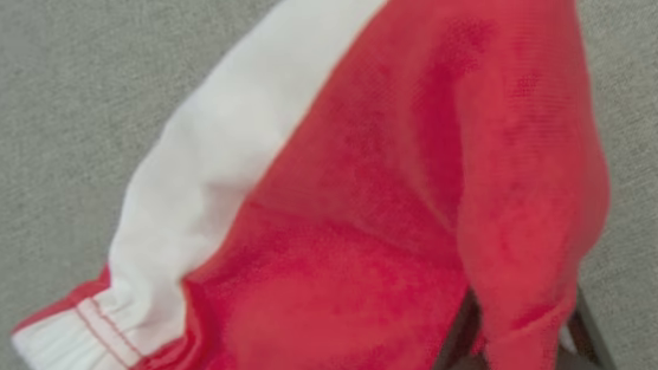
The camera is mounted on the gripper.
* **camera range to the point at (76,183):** 9.1 inches
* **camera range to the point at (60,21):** 10.5 inches
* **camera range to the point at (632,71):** 6.4 inches
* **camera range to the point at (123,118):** 9.2 inches
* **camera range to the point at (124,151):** 8.9 inches
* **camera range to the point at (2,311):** 8.8 inches
